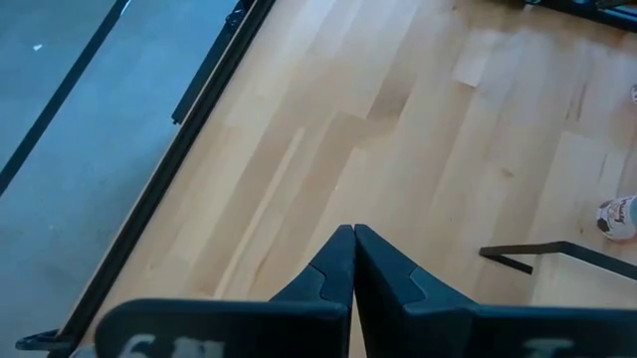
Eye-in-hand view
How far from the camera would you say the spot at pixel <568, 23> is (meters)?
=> Somewhere near 0.535m.
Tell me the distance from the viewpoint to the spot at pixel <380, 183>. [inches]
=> That's 19.3in.
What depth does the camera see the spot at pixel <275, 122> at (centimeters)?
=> Somewhere near 52.5cm.
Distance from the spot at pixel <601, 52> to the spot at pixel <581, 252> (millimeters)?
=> Best guess: 429mm.
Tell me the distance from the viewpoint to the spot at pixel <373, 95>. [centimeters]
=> I'd estimate 52.5cm.
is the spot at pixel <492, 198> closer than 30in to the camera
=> Yes.
